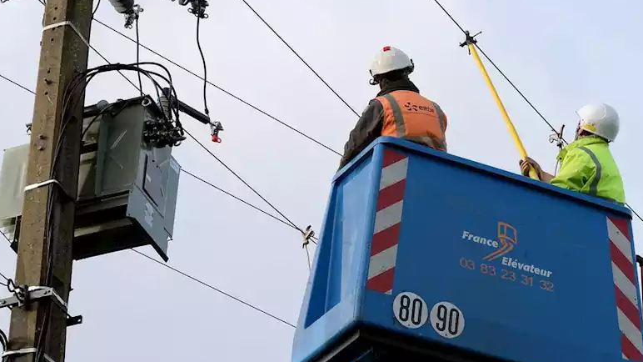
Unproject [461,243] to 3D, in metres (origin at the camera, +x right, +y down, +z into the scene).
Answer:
(0.76, 0.34, 9.31)

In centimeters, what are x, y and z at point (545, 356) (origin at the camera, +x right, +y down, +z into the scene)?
(121, 95, 929)

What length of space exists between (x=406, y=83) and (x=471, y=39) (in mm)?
3831

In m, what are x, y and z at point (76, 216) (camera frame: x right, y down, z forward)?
(-1.55, 0.22, 10.92)

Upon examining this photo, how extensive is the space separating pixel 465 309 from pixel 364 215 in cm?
74

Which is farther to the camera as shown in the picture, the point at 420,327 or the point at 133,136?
the point at 133,136

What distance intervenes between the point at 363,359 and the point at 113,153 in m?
2.59

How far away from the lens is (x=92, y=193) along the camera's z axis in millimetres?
10819

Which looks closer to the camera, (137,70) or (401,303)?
(401,303)

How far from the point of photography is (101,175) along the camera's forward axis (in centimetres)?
1089

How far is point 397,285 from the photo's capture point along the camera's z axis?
9041 mm

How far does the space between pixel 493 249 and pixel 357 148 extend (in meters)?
1.12

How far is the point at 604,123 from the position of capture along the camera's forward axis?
11.1 m

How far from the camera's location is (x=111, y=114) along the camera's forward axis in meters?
11.1

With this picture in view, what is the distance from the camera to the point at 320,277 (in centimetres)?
969

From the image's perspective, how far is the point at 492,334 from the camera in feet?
30.1

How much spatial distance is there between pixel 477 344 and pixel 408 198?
881mm

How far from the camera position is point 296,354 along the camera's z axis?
977 centimetres

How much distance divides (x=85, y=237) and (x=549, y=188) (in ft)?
10.1

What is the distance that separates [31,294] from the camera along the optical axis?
993cm
